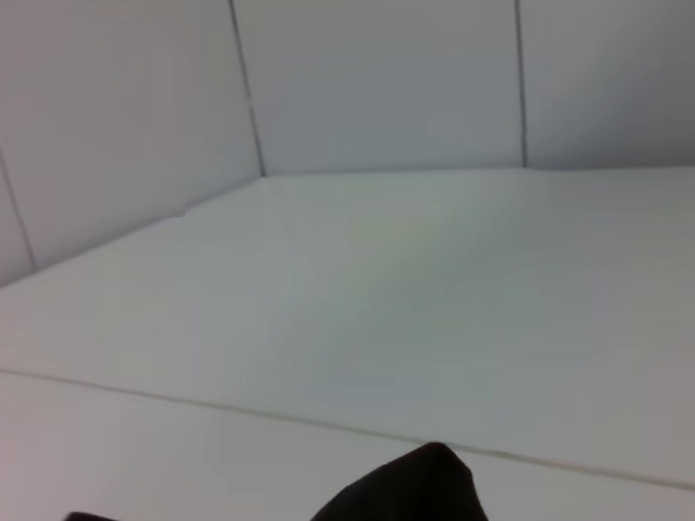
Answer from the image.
### From where the camera sits, does the surface at (241, 399) lie nearer than the surface at (370, 238)?
Options: No | Yes
Yes

### Can you estimate how far the surface at (26, 46) is from the surface at (409, 170)?
Options: 100.8 centimetres | 48.9 centimetres
48.9 centimetres

### Please report the distance between the lens and the surface at (409, 170).
Options: 185.0 centimetres | 106.3 centimetres | 61.1 centimetres
106.3 centimetres

### Give me the depth of the surface at (274, 99).
Options: 113.1 centimetres | 204.1 centimetres | 62.6 centimetres | 34.7 centimetres
113.1 centimetres

### The surface at (26, 46) — depth?
Options: 84.6 centimetres | 174.8 centimetres | 41.0 centimetres
84.6 centimetres

### how far away is the surface at (376, 224) from the camera in this shot
Options: 84.7 centimetres | 162.5 centimetres
84.7 centimetres

### please estimate depth for the surface at (300, 239)
Options: 83.3 centimetres | 51.4 centimetres
83.3 centimetres

### how far away is the surface at (274, 99) from the surface at (241, 399)
Options: 294.5 centimetres | 595.5 centimetres | 72.0 centimetres | 145.6 centimetres
72.0 centimetres

